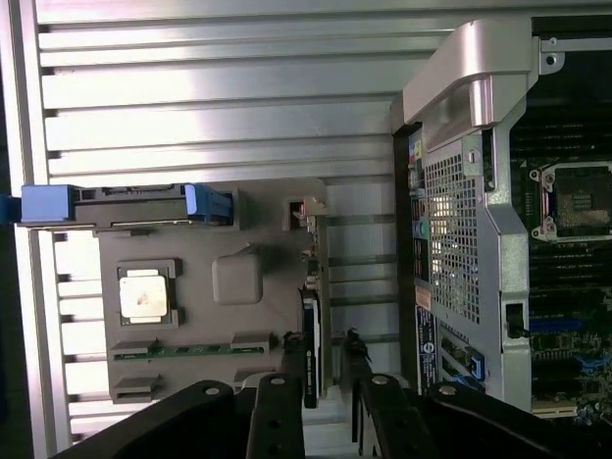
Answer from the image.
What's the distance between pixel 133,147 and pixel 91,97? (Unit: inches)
roughly 2.5 inches

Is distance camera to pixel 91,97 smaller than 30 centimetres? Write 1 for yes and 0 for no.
0

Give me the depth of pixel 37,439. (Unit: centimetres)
It's 37.7 centimetres away.

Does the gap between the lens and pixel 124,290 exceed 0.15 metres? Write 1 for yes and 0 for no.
1

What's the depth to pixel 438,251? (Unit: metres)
About 0.305 metres from the camera.

